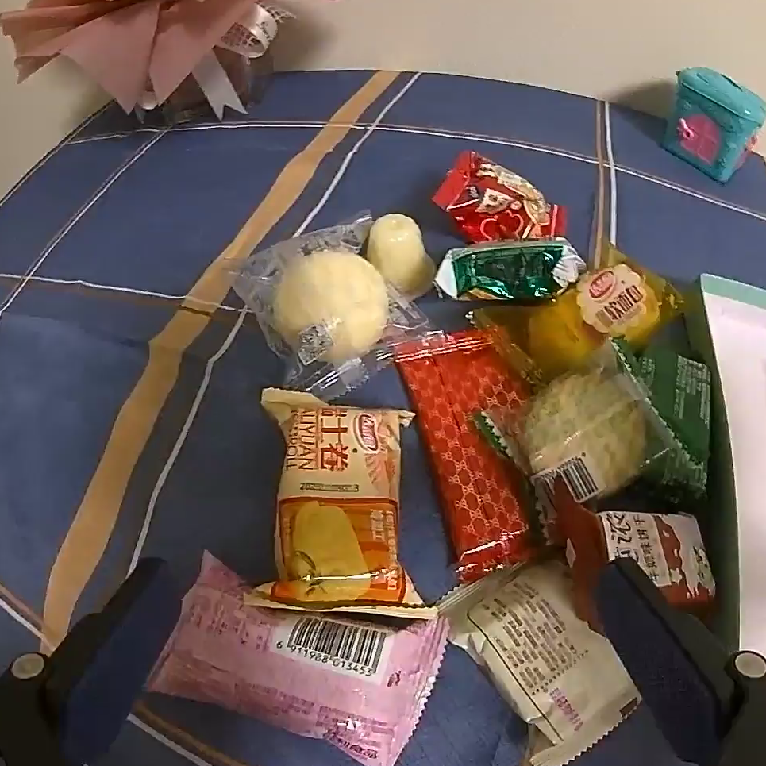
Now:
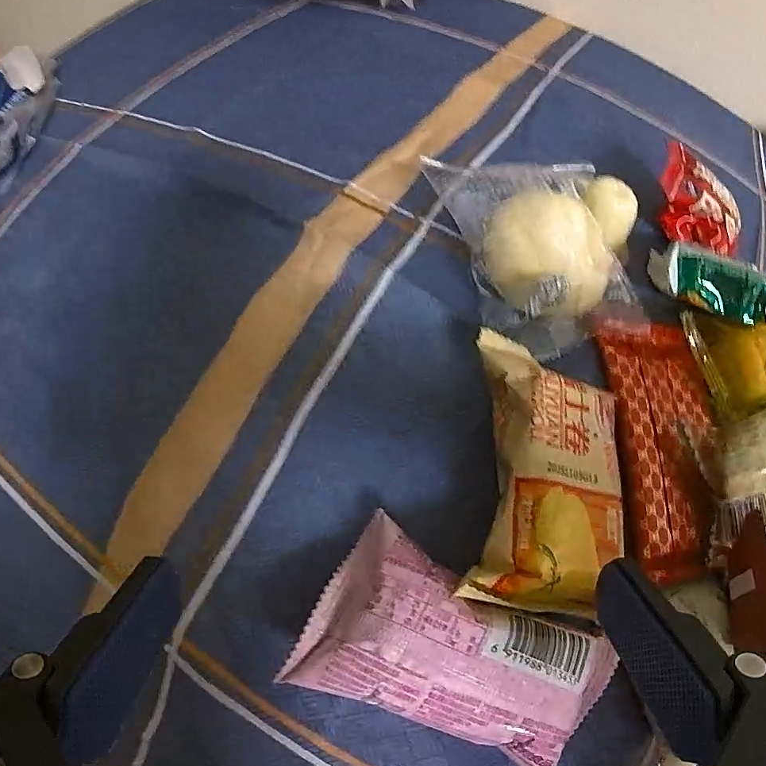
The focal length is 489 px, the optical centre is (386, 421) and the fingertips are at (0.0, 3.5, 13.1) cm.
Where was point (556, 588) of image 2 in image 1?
[328, 588]
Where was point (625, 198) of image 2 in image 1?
[402, 228]
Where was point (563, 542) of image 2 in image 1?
[322, 547]
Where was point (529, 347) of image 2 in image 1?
[314, 391]
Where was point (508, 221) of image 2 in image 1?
[276, 292]
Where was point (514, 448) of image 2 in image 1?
[282, 477]
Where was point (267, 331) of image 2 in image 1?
[131, 433]
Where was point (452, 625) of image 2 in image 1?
[242, 627]
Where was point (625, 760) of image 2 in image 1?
[497, 755]
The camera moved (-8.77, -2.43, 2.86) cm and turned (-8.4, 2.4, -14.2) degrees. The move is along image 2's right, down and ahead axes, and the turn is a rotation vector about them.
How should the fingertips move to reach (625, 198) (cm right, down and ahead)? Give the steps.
Match in image 1: (402, 228)
Lens distortion: too large to triangulate
Depth by eye ≈ 19.7 cm
Right of the camera ≈ 11.4 cm
Down from the camera ≈ -10.7 cm
Offset = (right, down, depth) − fingertips = (11.4, -10.7, 19.7) − (0.0, 3.5, 13.1) = (11.4, -14.2, 6.6) cm
Between the fingers? no
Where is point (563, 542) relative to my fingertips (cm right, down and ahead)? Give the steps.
Match in image 1: (322, 547)
Lens distortion: small
With the camera's turn undone = (322, 547) rotated by (8.4, -2.4, 14.2) degrees = (283, 453)
Shift in x = 283 − 563 = -280 px
Pixels from centre = 283 − 386 = -103 px
Depth = (focal length × move right − pixels from centre × move ahead) / shift = (489 × (-8.77) − (-103) × 2.86) / (-280) = (-4288.53 − (-294.58)) / (-280) = -3993.95 / (-280) = 14.3 cm
Right of the camera ≈ 5.5 cm
Down from the camera ≈ 3.8 cm
Offset = (right, down, depth) − fingertips = (5.5, 3.8, 14.3) − (0.0, 3.5, 13.1) = (5.5, 0.3, 1.2) cm
Between the fingers? no
